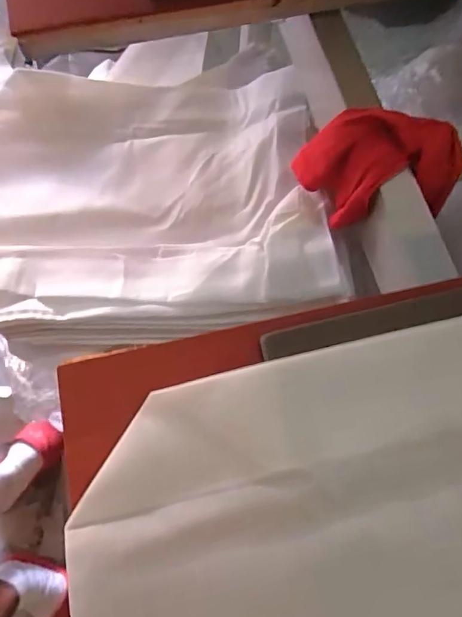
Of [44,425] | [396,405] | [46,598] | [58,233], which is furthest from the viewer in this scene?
[44,425]

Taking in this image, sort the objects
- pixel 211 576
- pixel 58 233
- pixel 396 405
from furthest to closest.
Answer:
1. pixel 58 233
2. pixel 396 405
3. pixel 211 576

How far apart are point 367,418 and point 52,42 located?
392mm

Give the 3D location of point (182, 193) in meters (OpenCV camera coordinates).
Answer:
(-0.062, -0.146, 0.591)

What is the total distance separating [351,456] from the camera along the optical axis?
26.5 centimetres

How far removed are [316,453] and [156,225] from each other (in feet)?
1.280

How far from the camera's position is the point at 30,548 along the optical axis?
1.060 metres

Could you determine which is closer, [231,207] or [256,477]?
[256,477]

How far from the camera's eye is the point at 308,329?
0.294 m

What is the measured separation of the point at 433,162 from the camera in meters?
0.444

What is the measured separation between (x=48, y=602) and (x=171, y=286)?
0.818 metres

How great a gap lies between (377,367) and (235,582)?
0.462ft

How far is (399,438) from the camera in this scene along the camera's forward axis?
0.269 m

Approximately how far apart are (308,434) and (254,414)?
0.032 m

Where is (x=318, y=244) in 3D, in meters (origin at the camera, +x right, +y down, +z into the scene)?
(0.092, -0.068, 0.501)

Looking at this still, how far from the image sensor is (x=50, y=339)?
53.3cm

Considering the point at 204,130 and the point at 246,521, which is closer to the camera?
the point at 246,521

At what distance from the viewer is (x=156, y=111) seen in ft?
2.097

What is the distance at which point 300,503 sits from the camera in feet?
0.842

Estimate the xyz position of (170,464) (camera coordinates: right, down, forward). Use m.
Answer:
(-0.035, 0.088, 0.266)

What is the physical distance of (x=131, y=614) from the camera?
239mm

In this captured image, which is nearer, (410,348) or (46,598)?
(410,348)

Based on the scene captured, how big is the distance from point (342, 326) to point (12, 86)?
0.600 meters
